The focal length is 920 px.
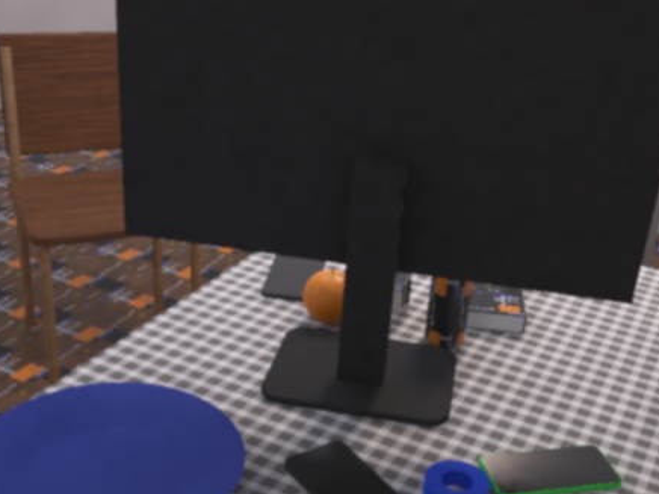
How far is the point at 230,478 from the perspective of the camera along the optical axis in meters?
0.889

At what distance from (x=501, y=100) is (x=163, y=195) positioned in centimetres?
39.1

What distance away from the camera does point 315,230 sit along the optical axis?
3.399 ft

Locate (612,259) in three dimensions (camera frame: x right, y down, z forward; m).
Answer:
(0.307, 0.013, 0.983)

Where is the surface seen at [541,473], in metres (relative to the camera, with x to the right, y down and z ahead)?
(0.221, 0.236, 0.941)

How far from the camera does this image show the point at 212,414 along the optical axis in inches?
38.65

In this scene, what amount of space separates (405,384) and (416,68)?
0.370m

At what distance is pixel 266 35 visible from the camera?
37.72 inches

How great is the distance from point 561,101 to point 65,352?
79.49 inches

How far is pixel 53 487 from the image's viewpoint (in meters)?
0.889

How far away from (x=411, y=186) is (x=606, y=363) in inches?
15.27

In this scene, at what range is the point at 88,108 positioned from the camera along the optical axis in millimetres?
2570

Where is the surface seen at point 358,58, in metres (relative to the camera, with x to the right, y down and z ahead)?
(0.030, -0.193, 0.949)

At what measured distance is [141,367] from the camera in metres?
1.097

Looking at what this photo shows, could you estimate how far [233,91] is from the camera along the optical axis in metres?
0.989

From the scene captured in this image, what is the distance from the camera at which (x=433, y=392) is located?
106.7 centimetres
